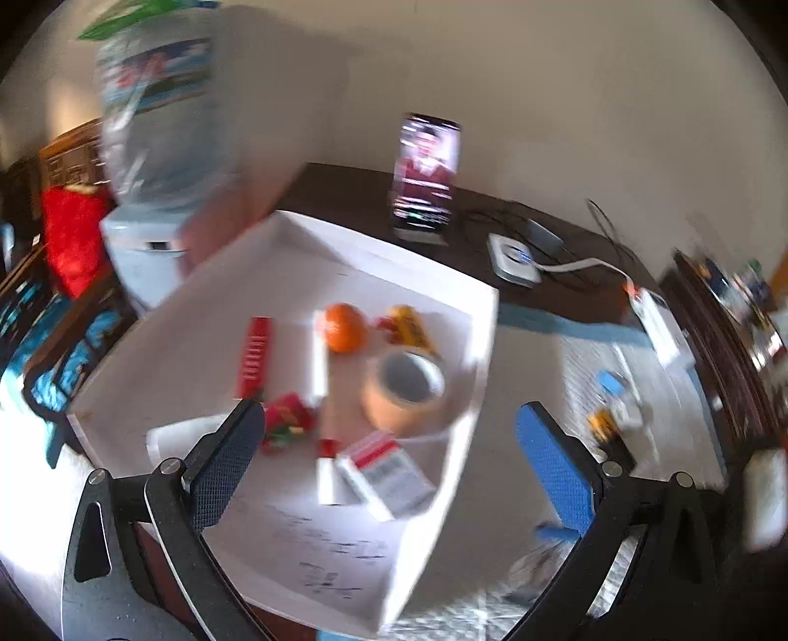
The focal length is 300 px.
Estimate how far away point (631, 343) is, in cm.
34.0
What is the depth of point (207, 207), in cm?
47.4
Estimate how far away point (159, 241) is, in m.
0.42
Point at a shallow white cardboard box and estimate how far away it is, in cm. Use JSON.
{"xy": [485, 316], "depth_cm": 27.1}
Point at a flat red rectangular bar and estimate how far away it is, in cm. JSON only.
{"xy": [255, 356], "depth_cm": 21.9}
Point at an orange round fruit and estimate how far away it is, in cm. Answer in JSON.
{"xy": [345, 328], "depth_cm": 23.0}
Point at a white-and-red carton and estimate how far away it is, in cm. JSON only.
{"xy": [389, 471], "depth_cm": 16.1}
